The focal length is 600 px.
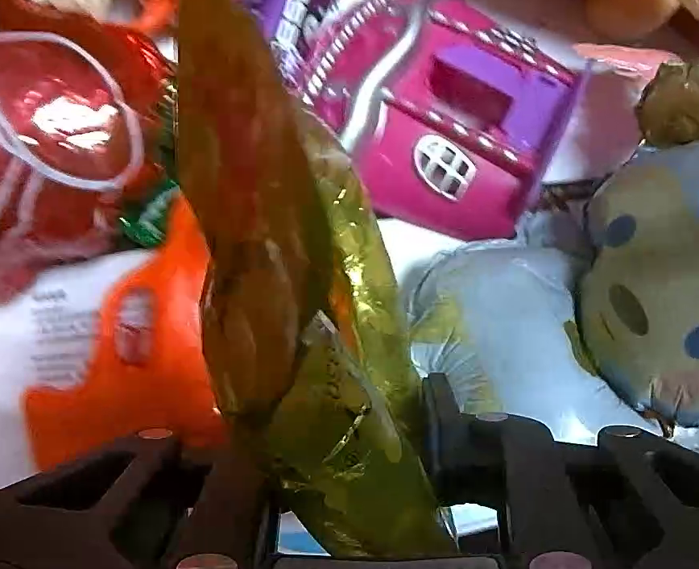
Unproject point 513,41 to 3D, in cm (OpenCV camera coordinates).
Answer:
(6.8, -10.1, 23.2)

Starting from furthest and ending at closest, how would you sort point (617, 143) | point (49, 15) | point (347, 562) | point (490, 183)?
point (617, 143)
point (490, 183)
point (49, 15)
point (347, 562)

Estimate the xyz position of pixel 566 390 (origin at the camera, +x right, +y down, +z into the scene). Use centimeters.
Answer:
(6.3, 3.1, 16.7)

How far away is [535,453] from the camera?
0.290 ft

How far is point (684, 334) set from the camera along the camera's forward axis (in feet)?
0.497

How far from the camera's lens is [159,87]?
181 millimetres

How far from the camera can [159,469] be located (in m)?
0.084

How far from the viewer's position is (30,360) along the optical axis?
0.218 metres

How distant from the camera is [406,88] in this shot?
21.5cm

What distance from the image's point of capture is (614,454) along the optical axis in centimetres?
8.4

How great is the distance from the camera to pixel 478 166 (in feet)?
0.703

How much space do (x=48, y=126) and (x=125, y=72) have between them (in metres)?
0.030

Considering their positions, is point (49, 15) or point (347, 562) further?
point (49, 15)

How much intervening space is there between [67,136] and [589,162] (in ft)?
0.667

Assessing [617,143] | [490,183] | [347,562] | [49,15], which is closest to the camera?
[347,562]

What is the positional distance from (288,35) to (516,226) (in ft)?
0.370

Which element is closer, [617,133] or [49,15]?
[49,15]

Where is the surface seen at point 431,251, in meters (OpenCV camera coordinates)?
(0.031, -0.013, 0.229)

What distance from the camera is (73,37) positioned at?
0.165 metres

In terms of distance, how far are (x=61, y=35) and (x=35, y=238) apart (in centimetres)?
6.7

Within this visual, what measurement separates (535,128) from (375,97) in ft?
0.200

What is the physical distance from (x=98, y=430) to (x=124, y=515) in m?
0.129

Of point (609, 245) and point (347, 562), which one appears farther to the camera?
point (609, 245)
